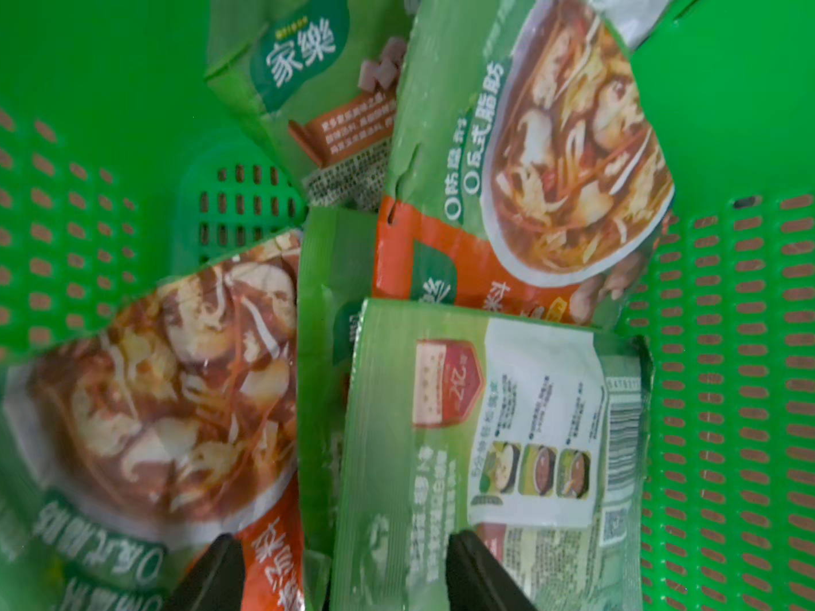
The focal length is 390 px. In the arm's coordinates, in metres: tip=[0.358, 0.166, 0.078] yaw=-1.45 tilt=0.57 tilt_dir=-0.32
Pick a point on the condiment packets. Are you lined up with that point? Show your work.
Condiment packets: at (503, 428)
Going straight down, the gripper lands at: (347, 546)
Offset right in the picture ≈ 0.054 m
Offset up in the picture ≈ 0.026 m
Picture right, in the arm's axes = (cos(yaw), sin(yaw)) = (cos(-1.45), sin(-1.45)) = (0.121, -0.993)
Picture up, in the arm's axes = (-sin(yaw), cos(yaw)) = (0.993, 0.121)
Move = offset right · picture right + offset up · picture up = 0.054 · (0.121, -0.993) + 0.026 · (0.993, 0.121) = (0.032, -0.050) m
Target = tip + move = (0.358, 0.166) + (0.032, -0.050) = (0.390, 0.116) m
Distance to move = √(0.032² + (-0.050)²) = 0.059 m
Lined up (within 0.02 m)? 0.059 ≥ 0.02, so no
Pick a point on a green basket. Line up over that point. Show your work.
Green basket: at (24, 207)
Going straight down, the gripper lands at: (347, 546)
Offset right in the picture ≈ -0.073 m
Offset up in the picture ≈ 0.074 m
Picture right, in the arm's axes = (cos(yaw), sin(yaw)) = (cos(-1.45), sin(-1.45)) = (0.121, -0.993)
Picture up, in the arm's axes = (-sin(yaw), cos(yaw)) = (0.993, 0.121)
Move = offset right · picture right + offset up · picture up = -0.073 · (0.121, -0.993) + 0.074 · (0.993, 0.121) = (0.065, 0.081) m
Target = tip + move = (0.358, 0.166) + (0.065, 0.081) = (0.423, 0.247) m
Distance to move = √(0.065² + 0.081²) = 0.104 m
Lined up already (within 0.02 m)? 0.104 ≥ 0.02, so no
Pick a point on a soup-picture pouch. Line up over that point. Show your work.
Soup-picture pouch: at (173, 405)
Going straight down, the gripper lands at: (347, 546)
Offset right in the picture ≈ -0.044 m
Offset up in the picture ≈ 0.034 m
Picture right, in the arm's axes = (cos(yaw), sin(yaw)) = (cos(-1.45), sin(-1.45)) = (0.121, -0.993)
Picture up, in the arm's axes = (-sin(yaw), cos(yaw)) = (0.993, 0.121)
Move = offset right · picture right + offset up · picture up = -0.044 · (0.121, -0.993) + 0.034 · (0.993, 0.121) = (0.028, 0.048) m
Target = tip + move = (0.358, 0.166) + (0.028, 0.048) = (0.386, 0.214) m
Distance to move = √(0.028² + 0.048²) = 0.056 m
Lined up already (within 0.02 m)? 0.056 ≥ 0.02, so no
